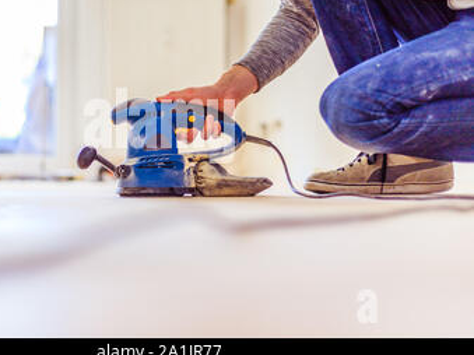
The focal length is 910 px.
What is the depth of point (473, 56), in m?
1.625
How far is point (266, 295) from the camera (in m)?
1.268
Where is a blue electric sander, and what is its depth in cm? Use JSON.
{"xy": [165, 155], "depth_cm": 174.4}
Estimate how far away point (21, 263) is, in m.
1.267
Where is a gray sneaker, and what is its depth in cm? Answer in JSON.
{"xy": [385, 176], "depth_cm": 188.4}
